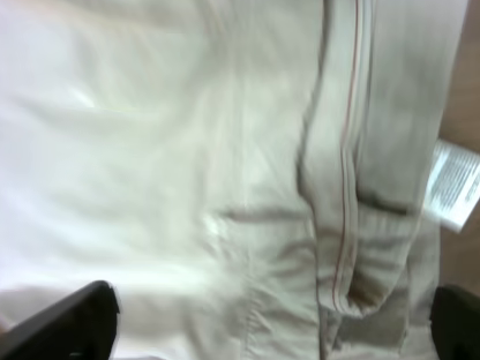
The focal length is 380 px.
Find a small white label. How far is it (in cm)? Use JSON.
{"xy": [460, 184], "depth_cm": 20.2}
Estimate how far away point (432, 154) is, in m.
0.202
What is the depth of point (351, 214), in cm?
20.1
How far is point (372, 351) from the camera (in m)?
0.217
